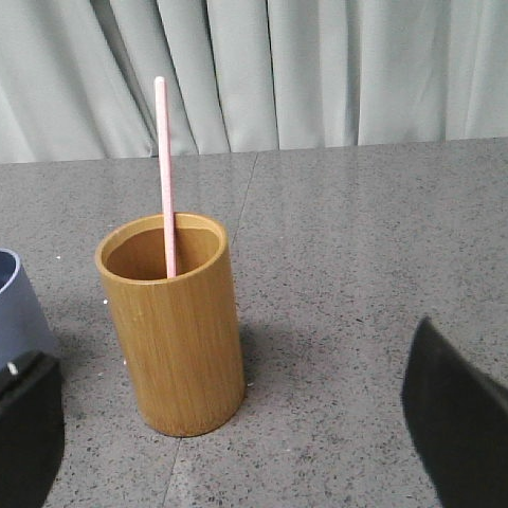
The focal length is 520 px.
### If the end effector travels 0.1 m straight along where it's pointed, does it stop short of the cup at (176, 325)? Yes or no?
Yes

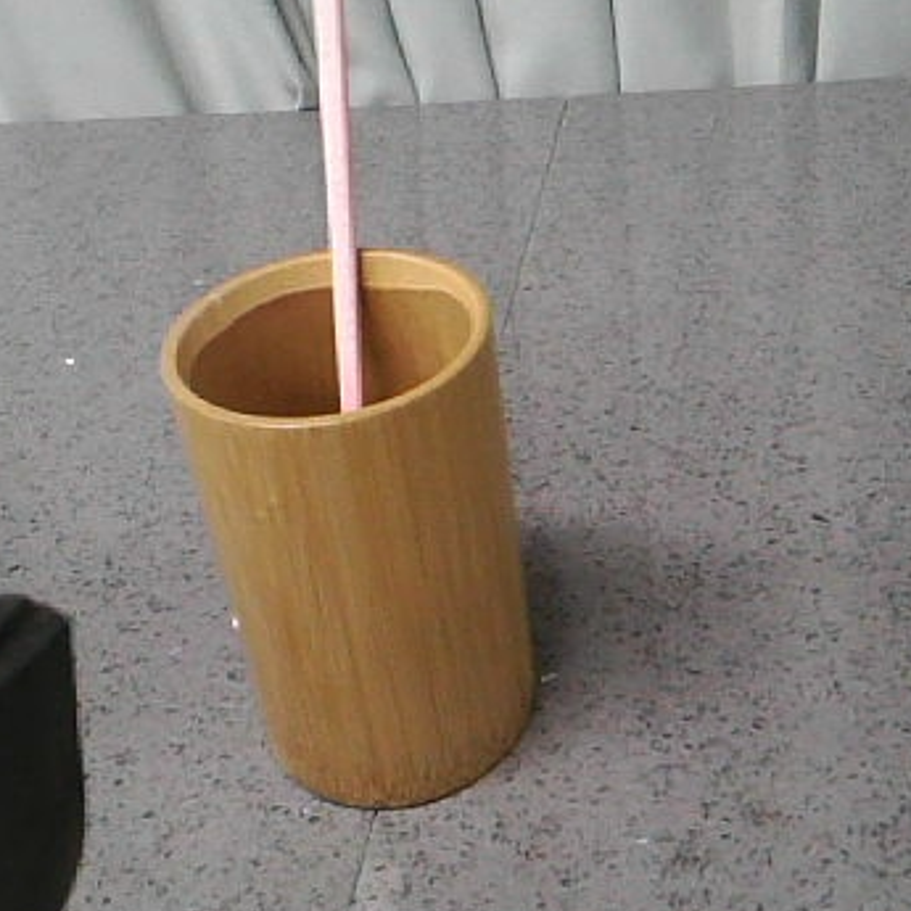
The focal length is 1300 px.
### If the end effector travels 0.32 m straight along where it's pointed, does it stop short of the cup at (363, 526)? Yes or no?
No

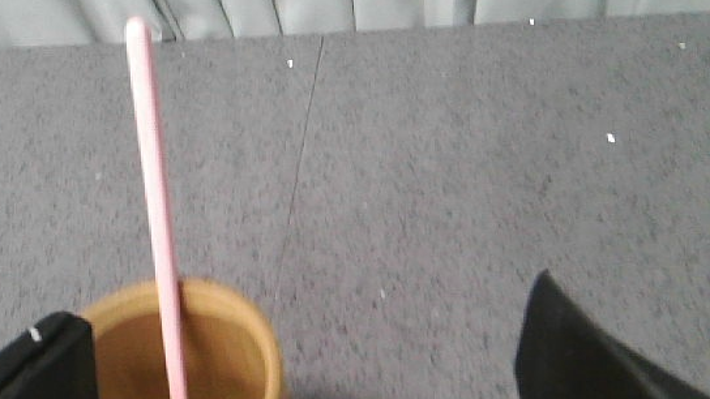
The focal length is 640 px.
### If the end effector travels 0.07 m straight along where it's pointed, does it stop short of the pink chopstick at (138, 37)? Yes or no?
Yes

